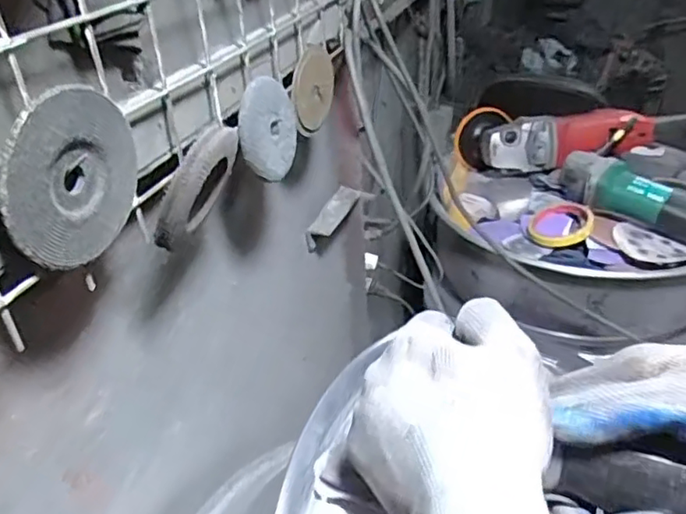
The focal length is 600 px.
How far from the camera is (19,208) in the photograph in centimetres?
28.9

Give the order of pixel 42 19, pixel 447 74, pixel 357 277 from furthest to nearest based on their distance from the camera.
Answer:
1. pixel 447 74
2. pixel 357 277
3. pixel 42 19

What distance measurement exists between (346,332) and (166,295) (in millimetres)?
441

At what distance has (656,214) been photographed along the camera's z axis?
82.9cm

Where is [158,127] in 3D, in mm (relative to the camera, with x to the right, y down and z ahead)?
(-125, -88, 408)

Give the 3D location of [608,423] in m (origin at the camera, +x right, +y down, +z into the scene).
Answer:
(0.126, 0.079, 0.287)

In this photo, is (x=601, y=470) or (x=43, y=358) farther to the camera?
(x=43, y=358)

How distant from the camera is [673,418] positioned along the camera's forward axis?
271mm

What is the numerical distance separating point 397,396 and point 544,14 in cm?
178.1

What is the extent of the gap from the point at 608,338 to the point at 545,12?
4.184 feet

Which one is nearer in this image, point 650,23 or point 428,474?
point 428,474

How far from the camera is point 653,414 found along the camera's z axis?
10.83 inches

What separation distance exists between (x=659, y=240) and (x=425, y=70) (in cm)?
65.7

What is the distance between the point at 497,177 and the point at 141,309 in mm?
736

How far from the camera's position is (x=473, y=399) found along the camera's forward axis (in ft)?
0.939

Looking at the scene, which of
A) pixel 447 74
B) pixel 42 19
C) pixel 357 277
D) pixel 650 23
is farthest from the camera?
pixel 650 23

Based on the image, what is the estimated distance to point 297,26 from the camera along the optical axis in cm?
57.3

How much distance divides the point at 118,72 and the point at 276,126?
0.161 meters

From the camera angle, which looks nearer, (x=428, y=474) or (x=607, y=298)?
(x=428, y=474)

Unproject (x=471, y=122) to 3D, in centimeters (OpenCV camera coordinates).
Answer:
(22.7, -23.8, 106.6)

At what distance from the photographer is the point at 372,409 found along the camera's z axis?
30.8 centimetres

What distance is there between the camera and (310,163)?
73.9 centimetres

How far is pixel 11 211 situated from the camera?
0.286m
